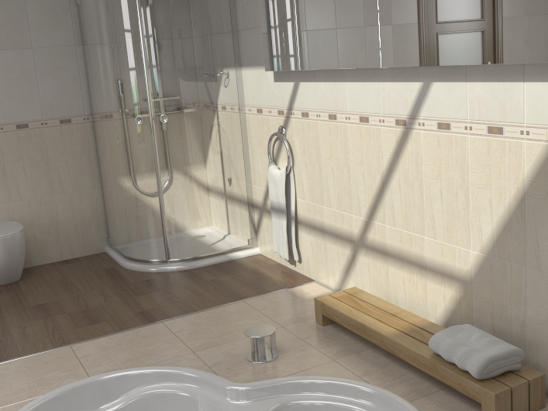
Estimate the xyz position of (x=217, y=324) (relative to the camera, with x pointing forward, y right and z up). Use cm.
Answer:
(373, -31, -64)

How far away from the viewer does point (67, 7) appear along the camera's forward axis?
195 inches

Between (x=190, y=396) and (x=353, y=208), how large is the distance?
134 centimetres

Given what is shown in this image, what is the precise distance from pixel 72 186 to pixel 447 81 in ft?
10.5

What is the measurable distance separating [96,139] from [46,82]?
21.2 inches

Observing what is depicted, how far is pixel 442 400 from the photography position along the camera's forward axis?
9.02 feet

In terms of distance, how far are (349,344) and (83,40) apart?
3036 millimetres

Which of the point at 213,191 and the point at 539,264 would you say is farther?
the point at 213,191

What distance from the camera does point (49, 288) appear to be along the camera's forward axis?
4593mm

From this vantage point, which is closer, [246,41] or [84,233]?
[246,41]

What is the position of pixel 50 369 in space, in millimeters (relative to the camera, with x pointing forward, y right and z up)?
(3348, -1078, -792)

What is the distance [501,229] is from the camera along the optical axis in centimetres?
279

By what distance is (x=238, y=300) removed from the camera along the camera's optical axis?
406cm

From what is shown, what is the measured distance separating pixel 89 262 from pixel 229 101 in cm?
161

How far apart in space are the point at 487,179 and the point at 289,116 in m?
1.67

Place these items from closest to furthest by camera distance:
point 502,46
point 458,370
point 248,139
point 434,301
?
point 502,46, point 458,370, point 434,301, point 248,139

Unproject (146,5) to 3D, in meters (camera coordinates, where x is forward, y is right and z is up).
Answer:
(4.39, -0.82, 1.28)

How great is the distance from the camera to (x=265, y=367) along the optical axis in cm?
317

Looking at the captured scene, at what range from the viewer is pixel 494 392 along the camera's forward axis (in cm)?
250

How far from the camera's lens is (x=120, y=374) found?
320 cm

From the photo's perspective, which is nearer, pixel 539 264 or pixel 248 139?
pixel 539 264

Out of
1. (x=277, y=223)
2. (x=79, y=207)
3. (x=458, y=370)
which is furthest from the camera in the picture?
(x=79, y=207)

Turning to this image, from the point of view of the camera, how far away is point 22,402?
3043 mm
